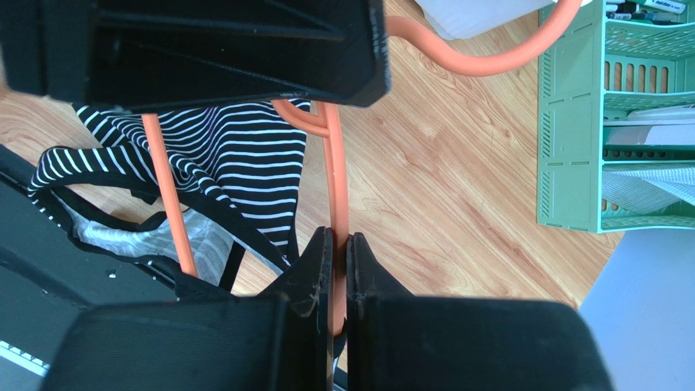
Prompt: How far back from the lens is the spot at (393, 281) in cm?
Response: 8.7 centimetres

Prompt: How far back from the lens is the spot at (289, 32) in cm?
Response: 7.4 centimetres

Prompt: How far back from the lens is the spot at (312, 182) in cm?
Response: 39.9 centimetres

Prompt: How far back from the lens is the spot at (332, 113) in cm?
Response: 13.1 centimetres

